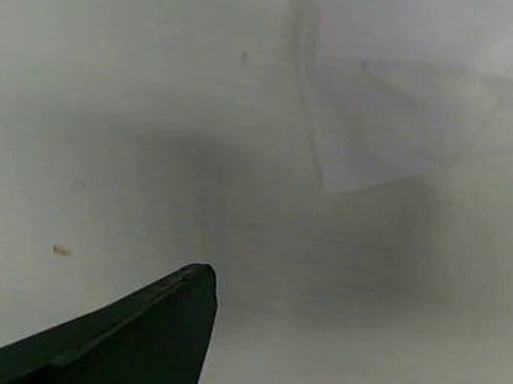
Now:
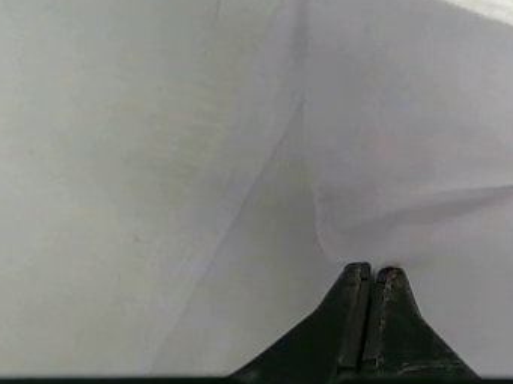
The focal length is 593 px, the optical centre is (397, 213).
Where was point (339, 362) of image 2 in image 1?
on the gripper
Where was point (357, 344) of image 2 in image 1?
on the gripper
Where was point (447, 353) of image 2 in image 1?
on the gripper
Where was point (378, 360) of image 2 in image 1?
on the gripper
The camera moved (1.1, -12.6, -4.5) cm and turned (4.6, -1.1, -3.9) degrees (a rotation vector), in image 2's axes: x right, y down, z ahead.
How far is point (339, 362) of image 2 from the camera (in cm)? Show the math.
In image 1: it moves with the camera, so can't triangulate
Depth ≈ 8.6 cm
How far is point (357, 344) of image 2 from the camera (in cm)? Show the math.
In image 1: it moves with the camera, so can't triangulate
Depth ≈ 9.3 cm
